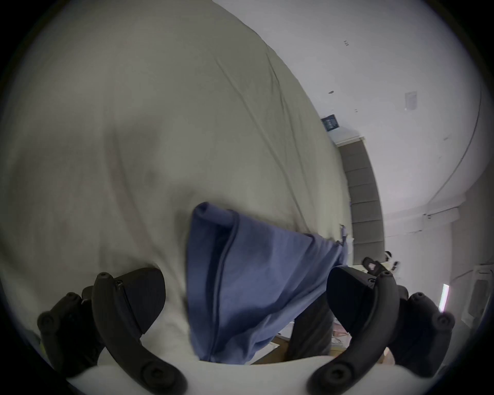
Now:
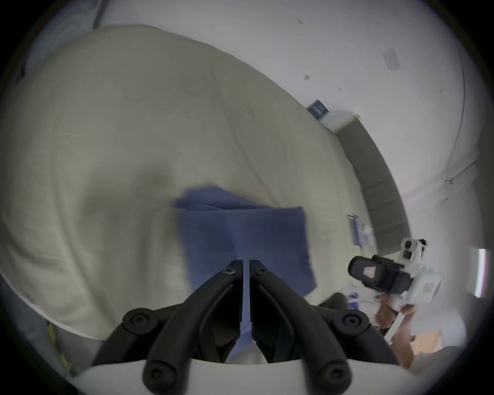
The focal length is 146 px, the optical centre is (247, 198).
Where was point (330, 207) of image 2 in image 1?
[332, 216]
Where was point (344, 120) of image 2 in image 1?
[349, 138]
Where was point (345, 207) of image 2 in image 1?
[339, 217]
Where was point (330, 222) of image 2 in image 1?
[331, 229]
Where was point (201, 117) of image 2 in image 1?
[263, 93]
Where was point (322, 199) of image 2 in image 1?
[329, 207]
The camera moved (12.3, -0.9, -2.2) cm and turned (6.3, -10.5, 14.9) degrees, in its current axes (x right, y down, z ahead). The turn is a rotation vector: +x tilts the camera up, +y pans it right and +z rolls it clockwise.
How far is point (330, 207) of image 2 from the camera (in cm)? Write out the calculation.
Match in image 1: (332, 216)
Lens distortion: too large to triangulate
Depth by eye ≈ 39.5 cm
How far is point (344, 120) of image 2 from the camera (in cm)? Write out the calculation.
Match in image 1: (349, 138)
Lens distortion: too large to triangulate
Depth by eye ≈ 109.1 cm
